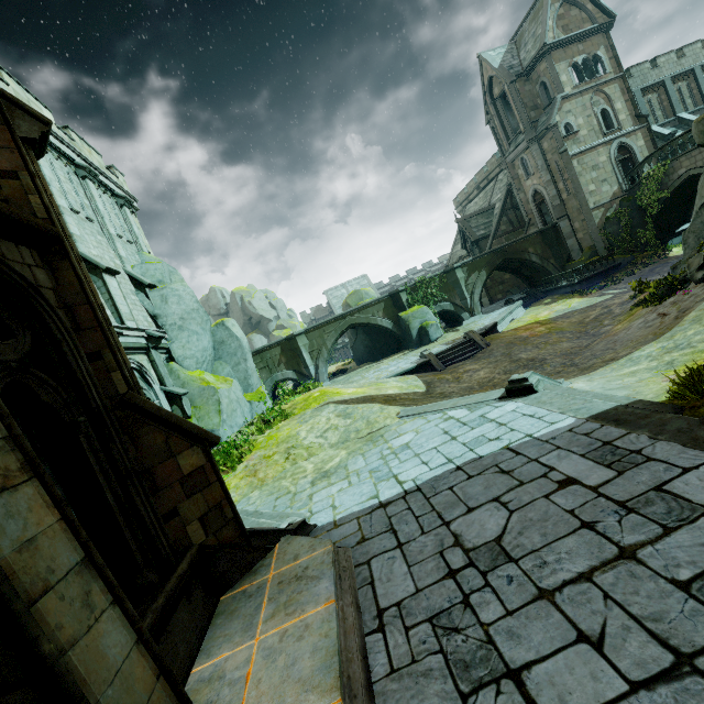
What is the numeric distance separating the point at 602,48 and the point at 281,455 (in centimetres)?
4004

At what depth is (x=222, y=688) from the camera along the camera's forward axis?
11.3 feet

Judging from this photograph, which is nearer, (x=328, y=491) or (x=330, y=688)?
(x=330, y=688)

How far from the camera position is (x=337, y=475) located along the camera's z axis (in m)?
8.43

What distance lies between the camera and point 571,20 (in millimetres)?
28391

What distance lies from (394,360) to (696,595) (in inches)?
924

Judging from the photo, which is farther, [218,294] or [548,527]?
[218,294]

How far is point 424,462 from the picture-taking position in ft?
23.5

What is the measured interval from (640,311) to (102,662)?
752 inches

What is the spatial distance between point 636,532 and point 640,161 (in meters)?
37.1

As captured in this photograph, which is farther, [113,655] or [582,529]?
[582,529]

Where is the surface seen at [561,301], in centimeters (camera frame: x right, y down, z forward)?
(1588, -379, 2667)

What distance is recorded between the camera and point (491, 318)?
2634cm

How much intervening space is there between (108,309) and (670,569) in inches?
615

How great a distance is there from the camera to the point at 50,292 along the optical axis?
439 cm

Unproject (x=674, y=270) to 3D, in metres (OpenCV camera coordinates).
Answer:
(15.19, -3.86, 16.56)

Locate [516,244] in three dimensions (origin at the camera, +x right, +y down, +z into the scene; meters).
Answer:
(14.27, -9.31, 30.55)

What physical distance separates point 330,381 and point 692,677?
27773 millimetres

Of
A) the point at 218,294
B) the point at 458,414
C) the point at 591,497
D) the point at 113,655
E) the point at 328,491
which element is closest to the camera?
the point at 113,655

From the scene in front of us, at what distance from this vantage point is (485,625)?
3.27 meters

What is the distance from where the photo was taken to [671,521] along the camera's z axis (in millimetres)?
3504

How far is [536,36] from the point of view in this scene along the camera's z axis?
2891 cm

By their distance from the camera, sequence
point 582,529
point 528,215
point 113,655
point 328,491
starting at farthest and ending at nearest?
point 528,215, point 328,491, point 582,529, point 113,655
